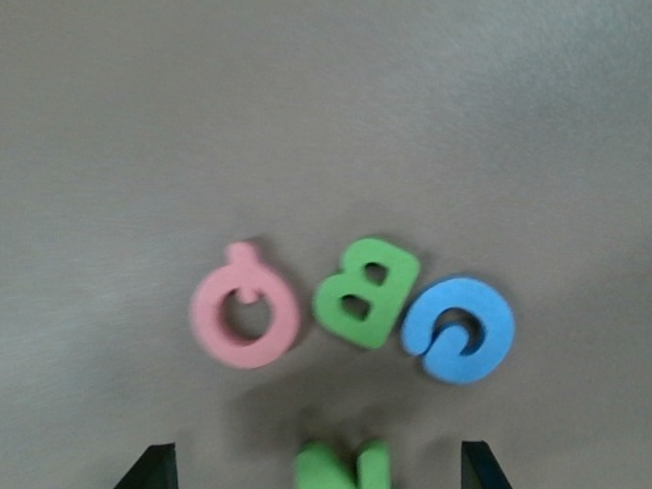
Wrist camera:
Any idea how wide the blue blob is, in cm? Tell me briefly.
About 3.1 centimeters.
